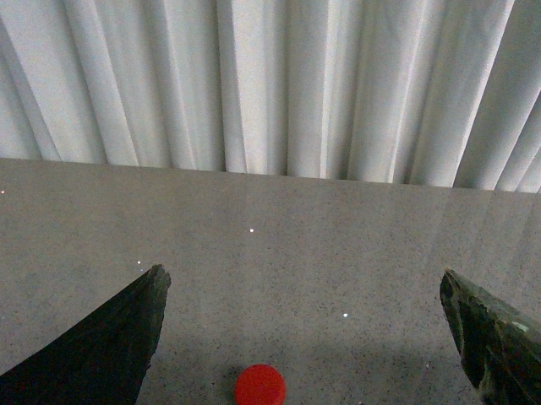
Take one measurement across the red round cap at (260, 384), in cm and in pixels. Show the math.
Actual size ≈ 3.8 cm
Edge pixels: (234, 384), (285, 384)
Apparent size = 285 − 234 = 51 px
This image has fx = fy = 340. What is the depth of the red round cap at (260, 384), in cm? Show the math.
Depth = focal length × actual size / apparent size = 340 × 3.8 / 51 = 25.3 cm
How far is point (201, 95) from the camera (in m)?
0.647
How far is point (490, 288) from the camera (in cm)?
43.3
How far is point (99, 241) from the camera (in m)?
0.517
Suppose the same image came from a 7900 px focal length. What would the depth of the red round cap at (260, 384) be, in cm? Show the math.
Depth = focal length × actual size / apparent size = 7900 × 3.8 / 51 = 588.6 cm
